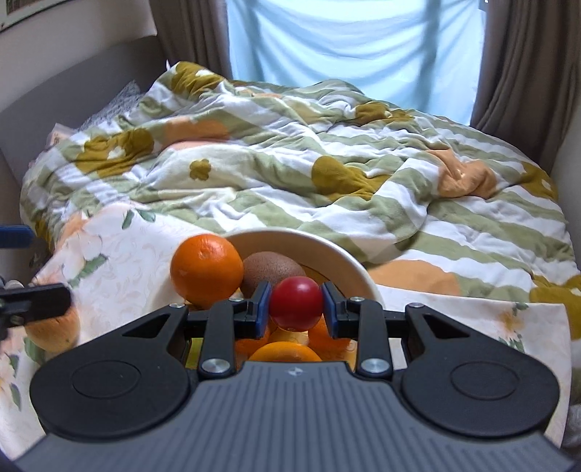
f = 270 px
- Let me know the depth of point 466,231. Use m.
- 0.523 meters
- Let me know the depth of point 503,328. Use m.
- 0.192 meters
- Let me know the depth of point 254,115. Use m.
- 0.774 meters
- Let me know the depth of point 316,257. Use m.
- 0.240 meters
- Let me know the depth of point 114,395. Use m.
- 0.039 meters
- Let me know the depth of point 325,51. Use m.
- 1.121 meters
